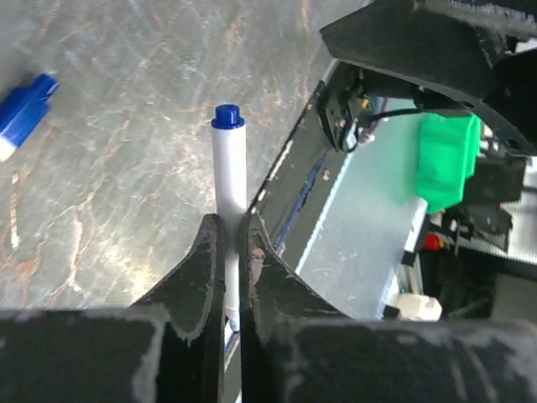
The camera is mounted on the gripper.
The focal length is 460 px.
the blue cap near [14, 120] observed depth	18.0 cm
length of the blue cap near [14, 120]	3.2 cm
